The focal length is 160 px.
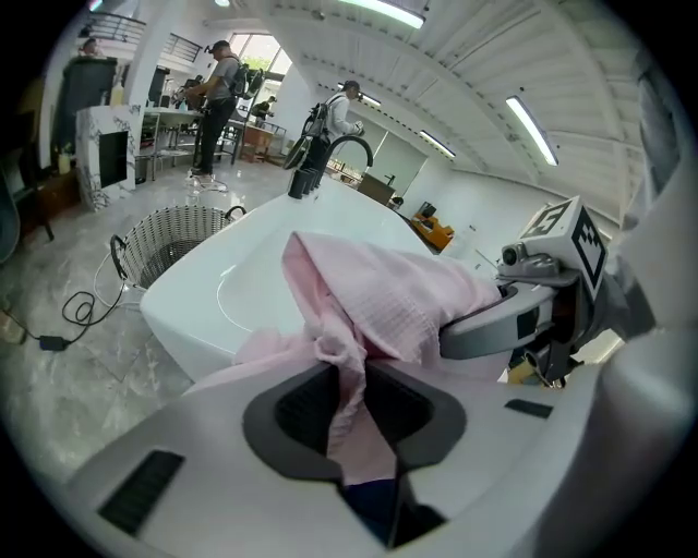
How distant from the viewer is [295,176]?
43.8 cm

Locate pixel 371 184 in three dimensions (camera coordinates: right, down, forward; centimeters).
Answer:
(29.4, -127.9, 205.0)

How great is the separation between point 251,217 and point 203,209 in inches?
15.04

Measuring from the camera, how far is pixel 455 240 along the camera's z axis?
12.341 feet

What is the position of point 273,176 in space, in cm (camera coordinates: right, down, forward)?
(-145.5, -196.3, 268.0)

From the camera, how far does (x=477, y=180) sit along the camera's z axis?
12.231ft

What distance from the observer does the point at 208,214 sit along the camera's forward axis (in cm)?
46.9

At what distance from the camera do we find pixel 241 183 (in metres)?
1.791

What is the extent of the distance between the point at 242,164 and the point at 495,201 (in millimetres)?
5804

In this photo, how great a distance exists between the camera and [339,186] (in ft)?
3.890

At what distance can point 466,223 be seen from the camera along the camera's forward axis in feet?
12.670

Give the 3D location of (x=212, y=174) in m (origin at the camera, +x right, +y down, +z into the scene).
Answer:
(-1.831, -1.388, 1.595)

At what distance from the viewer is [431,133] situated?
3305 mm

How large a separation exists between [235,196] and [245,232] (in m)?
1.767

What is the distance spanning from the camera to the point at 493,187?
3179mm

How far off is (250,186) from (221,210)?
6.176 feet

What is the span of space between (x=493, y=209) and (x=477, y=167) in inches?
59.16
